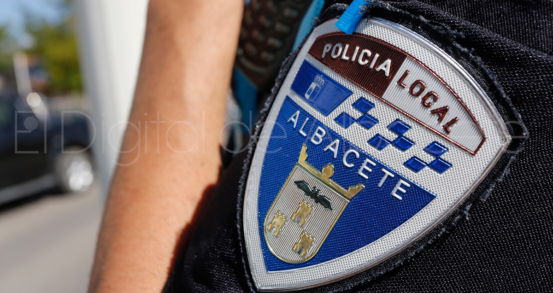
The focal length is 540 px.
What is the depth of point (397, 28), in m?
0.15
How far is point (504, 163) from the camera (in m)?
0.15
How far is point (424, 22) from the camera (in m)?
0.15
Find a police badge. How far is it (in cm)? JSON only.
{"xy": [362, 154], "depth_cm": 15.7}
